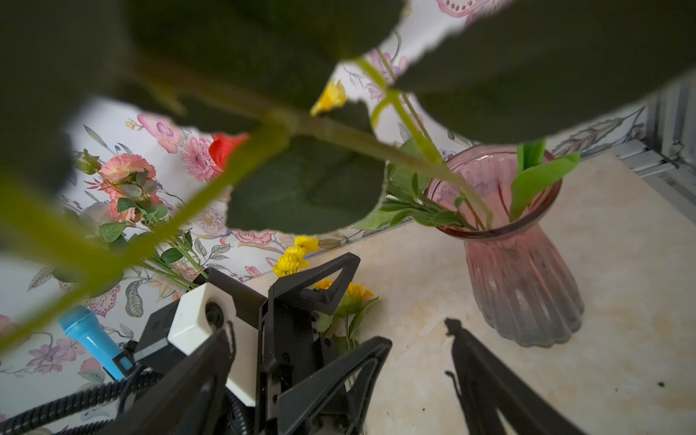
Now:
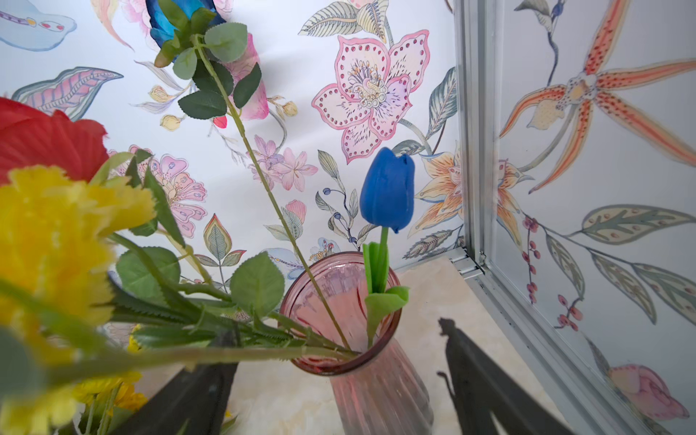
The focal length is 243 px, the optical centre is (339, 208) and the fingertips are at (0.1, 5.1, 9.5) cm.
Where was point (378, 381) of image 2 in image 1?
[522, 258]
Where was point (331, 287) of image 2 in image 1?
[470, 180]
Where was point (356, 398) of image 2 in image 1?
[496, 269]
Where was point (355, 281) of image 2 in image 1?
[495, 174]
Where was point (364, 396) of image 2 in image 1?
[504, 270]
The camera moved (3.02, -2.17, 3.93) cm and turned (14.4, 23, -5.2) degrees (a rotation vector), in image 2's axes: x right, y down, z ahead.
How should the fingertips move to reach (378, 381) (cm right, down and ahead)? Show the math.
Match in image 1: (522, 258)
Lens distortion: small, but non-square pixels can throw off triangulation
Depth by eye ≈ 19.7 cm
Right of the camera ≈ 3.1 cm
Down from the camera ≈ 13.1 cm
From the fingertips = (right, down, depth) - fingertips = (3.1, 13.1, 19.7) - (0.1, 5.1, 9.5) = (3.0, 8.0, 10.2) cm
Between the fingers? no
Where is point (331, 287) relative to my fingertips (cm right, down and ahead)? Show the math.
Match in image 1: (470, 180)
Lens distortion: small, but non-square pixels can throw off triangulation
Depth by eye ≈ 22.5 cm
Right of the camera ≈ -0.8 cm
Down from the camera ≈ 6.8 cm
From the fingertips = (right, down, depth) - fingertips = (-0.8, 6.8, 22.5) - (0.1, 5.1, 9.5) = (-0.9, 1.7, 13.0) cm
Between the fingers? no
